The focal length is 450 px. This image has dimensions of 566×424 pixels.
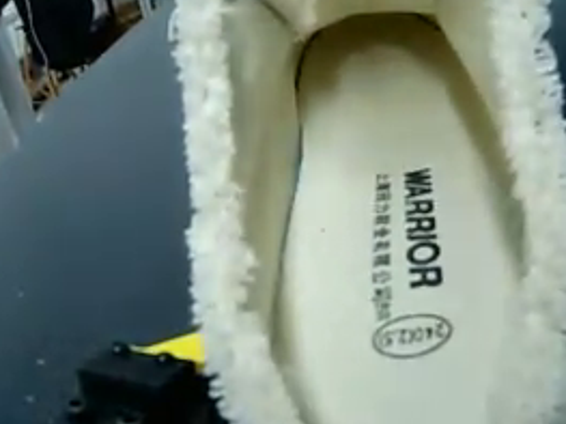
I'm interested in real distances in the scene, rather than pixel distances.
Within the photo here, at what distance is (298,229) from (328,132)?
1.74 inches

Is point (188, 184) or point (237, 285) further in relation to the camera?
point (188, 184)

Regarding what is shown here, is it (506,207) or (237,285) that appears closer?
(237,285)

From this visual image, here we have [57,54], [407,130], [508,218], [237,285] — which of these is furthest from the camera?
[57,54]

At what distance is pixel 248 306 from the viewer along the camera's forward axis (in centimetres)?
8.3

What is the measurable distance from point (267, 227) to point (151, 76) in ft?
0.888

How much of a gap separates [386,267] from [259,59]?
67 mm

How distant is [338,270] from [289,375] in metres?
0.032

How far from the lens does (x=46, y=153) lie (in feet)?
0.918

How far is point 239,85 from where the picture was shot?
4.13 inches

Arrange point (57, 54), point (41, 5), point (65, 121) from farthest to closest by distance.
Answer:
point (57, 54)
point (41, 5)
point (65, 121)

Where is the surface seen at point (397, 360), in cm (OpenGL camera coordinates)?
(2.2, -3.1, -8.7)

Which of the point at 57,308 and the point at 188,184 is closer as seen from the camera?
the point at 57,308

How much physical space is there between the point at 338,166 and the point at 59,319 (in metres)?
0.121

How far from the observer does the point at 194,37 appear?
99 mm

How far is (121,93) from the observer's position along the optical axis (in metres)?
0.327

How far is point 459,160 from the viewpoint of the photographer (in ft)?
0.418

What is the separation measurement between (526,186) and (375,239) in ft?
0.157

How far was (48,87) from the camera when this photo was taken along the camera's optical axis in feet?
7.931

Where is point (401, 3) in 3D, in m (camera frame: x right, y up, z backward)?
(0.042, 0.079, -0.154)

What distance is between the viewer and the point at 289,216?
13.0 cm

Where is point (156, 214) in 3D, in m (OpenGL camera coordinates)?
(-0.056, -0.002, -0.192)

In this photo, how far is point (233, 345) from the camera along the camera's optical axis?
0.242 feet
